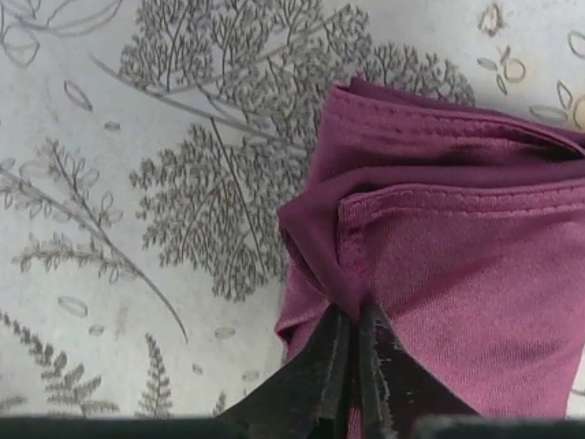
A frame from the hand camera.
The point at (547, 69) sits 5.8 in from the camera.
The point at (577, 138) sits 5.8 in from the camera.
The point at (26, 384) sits 7.2 in from the camera.
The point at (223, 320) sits 6.8 in from the camera.
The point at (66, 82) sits 6.3 in from the camera.
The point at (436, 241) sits 5.9 in from the camera.
